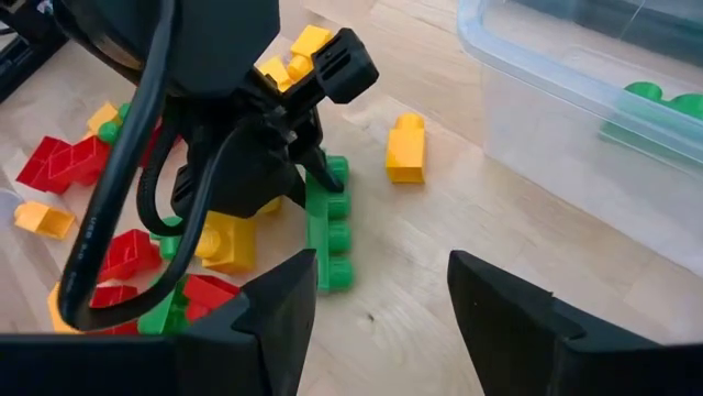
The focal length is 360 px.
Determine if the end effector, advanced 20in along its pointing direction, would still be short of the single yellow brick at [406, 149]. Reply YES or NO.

NO

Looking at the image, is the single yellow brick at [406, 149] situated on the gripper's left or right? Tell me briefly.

Easy: right.

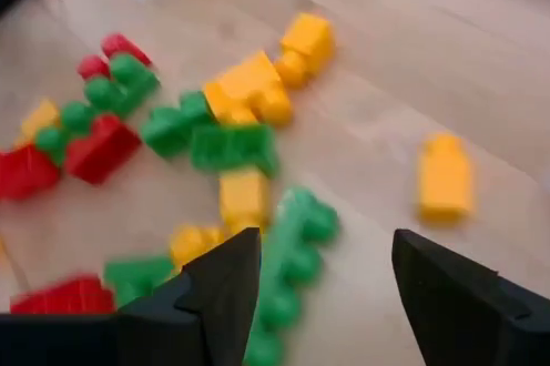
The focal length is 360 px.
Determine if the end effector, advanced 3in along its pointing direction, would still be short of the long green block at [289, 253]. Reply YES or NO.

YES

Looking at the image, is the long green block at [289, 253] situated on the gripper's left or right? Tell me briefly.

Easy: left.

